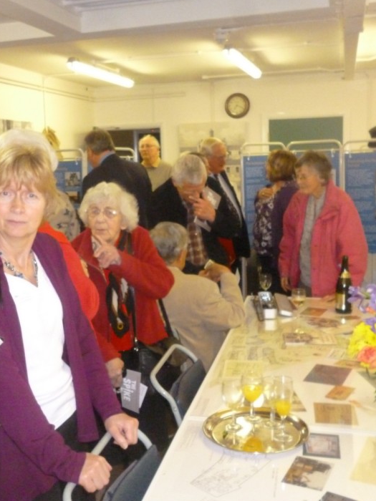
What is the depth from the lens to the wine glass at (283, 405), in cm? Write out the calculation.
Opposite edges: (283, 375), (283, 444)
Actual size across the view ≈ 21.2 cm
Apparent size = 444 - 375 = 69 px
Focal length ≈ 580 px
Distance from the camera = focal length * actual size / apparent size = 580 * 21.2 / 69 = 178.2 cm
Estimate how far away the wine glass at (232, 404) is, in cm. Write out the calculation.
Opposite edges: (231, 377), (234, 443)
Actual size across the view ≈ 21.8 cm
Apparent size = sqrt((234 - 231)^2 + (443 - 377)^2) = 66 px
Distance from the camera = focal length * actual size / apparent size = 580 * 21.8 / 66 = 191.6 cm
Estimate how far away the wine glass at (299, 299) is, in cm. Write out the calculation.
Opposite edges: (298, 287), (298, 308)
Actual size across the view ≈ 12.1 cm
Apparent size = 308 - 287 = 21 px
Distance from the camera = focal length * actual size / apparent size = 580 * 12.1 / 21 = 334.2 cm
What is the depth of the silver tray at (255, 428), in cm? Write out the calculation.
Opposite edges: (203, 430), (308, 430)
Actual size across the view ≈ 32.5 cm
Apparent size = 308 - 203 = 105 px
Distance from the camera = focal length * actual size / apparent size = 580 * 32.5 / 105 = 179.5 cm
